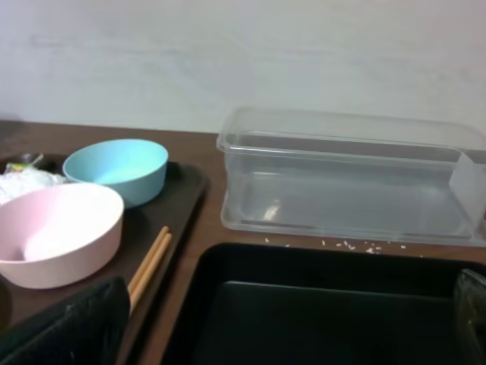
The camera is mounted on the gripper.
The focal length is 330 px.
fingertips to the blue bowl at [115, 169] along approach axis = 34 centimeters
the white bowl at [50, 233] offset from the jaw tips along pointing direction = 21 centimeters
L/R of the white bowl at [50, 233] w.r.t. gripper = left
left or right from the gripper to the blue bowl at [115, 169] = left
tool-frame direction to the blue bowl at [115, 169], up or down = down
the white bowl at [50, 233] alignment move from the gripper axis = 24 centimeters left, then 12 centimeters down
